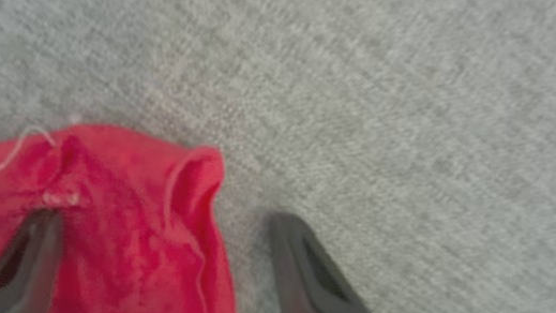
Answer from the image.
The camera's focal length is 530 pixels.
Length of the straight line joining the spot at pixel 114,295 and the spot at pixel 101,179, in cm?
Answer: 2.1
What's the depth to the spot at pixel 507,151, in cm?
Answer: 11.7
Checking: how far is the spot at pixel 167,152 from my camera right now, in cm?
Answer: 9.1
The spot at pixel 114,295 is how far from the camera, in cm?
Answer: 9.0
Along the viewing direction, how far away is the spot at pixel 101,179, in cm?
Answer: 8.7
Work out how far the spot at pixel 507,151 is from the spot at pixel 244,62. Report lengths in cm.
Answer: 5.6
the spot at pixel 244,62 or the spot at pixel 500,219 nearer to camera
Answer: spot at pixel 244,62
